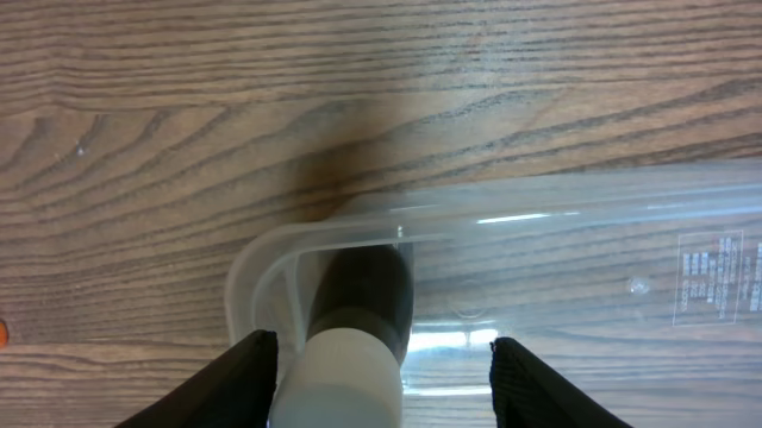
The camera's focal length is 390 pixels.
[INFO] the white cap at <339, 391> sideways correction: Left 0.8 centimeters
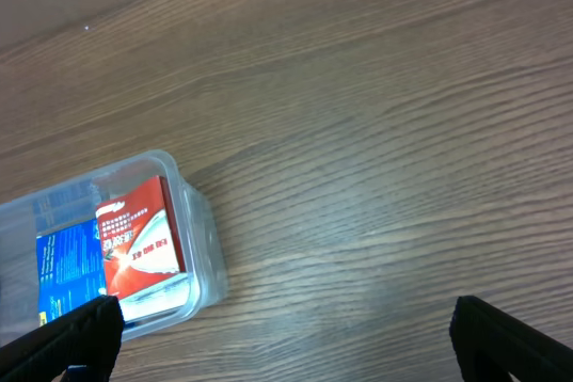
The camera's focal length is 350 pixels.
[INFO] the red packet at <137, 220> sideways correction: Left 12.3 centimeters
